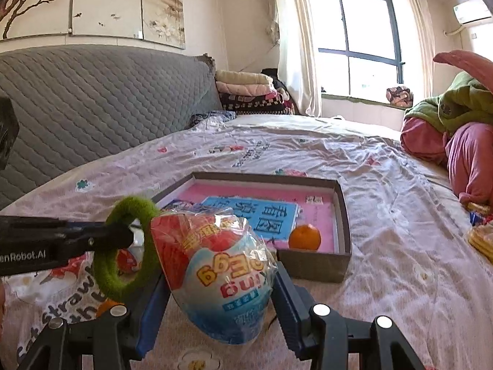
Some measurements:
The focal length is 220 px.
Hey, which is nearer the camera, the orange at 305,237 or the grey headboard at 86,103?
The orange.
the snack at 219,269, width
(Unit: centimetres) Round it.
About 5 centimetres, judging by the image.
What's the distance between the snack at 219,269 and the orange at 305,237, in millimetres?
Straight line: 168 millimetres.
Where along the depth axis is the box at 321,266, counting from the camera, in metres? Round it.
Its depth is about 0.21 metres.
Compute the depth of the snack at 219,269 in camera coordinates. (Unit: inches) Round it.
That's 3 inches.
